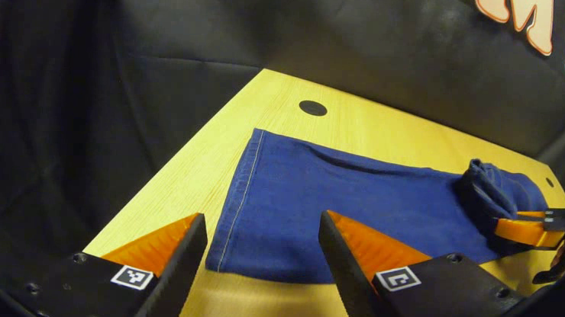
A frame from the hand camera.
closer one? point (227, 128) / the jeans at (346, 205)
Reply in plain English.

Closer: the jeans at (346, 205)

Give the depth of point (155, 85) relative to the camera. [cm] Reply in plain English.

It's 49.9 cm away.

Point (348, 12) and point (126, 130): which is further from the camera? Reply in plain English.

It would be point (126, 130).

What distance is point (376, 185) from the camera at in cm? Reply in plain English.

I'd say 28.2 cm.

